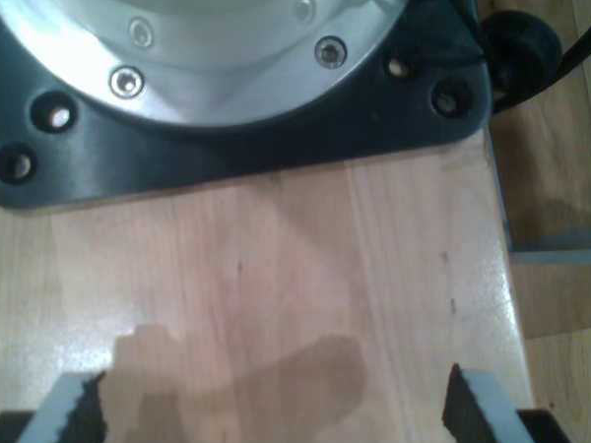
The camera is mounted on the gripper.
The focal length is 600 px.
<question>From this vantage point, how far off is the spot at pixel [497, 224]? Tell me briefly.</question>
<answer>17.6cm from the camera.</answer>
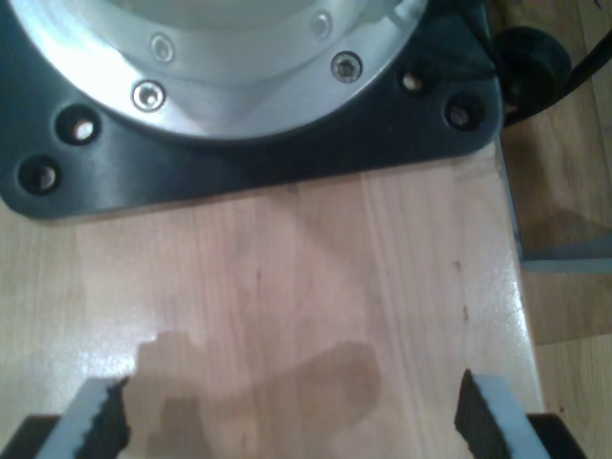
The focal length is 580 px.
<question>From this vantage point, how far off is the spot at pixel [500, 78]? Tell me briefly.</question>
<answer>17.2cm from the camera.</answer>
